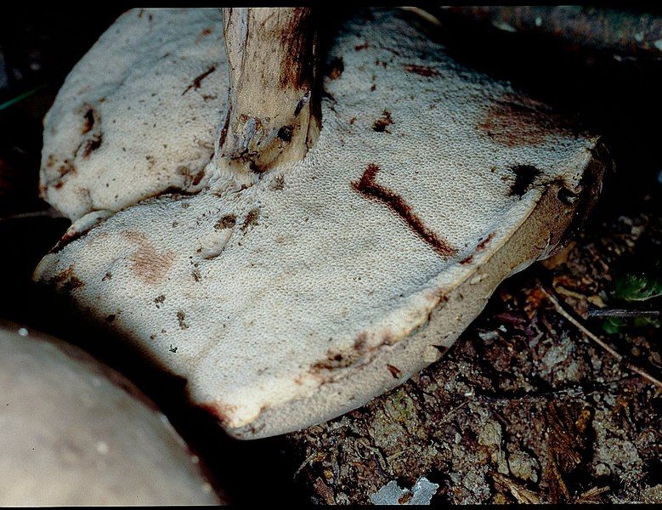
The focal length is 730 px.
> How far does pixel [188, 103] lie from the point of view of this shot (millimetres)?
That's 147 millimetres.
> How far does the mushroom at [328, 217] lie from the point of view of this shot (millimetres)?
That's 127 millimetres.
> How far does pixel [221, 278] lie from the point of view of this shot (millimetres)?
That's 126 millimetres.
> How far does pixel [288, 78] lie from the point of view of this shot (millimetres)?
That's 127 millimetres.
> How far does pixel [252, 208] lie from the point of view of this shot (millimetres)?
That's 133 millimetres.
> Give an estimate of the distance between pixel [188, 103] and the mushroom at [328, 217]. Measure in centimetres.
I get 4.3 centimetres.
